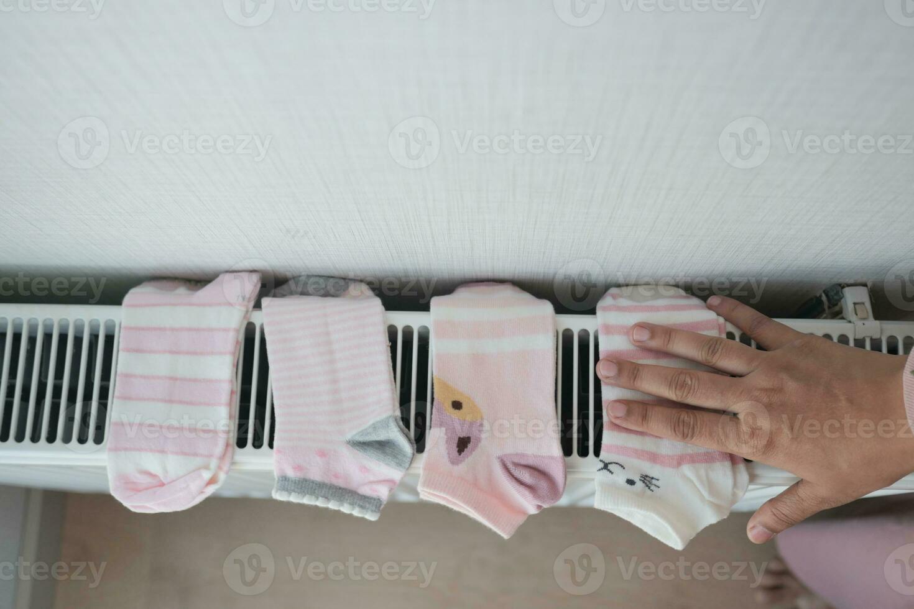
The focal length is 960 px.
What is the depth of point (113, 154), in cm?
45.3
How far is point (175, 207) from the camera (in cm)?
49.7
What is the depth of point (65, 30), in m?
0.388
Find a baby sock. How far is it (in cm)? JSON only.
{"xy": [651, 459], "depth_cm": 52.4}
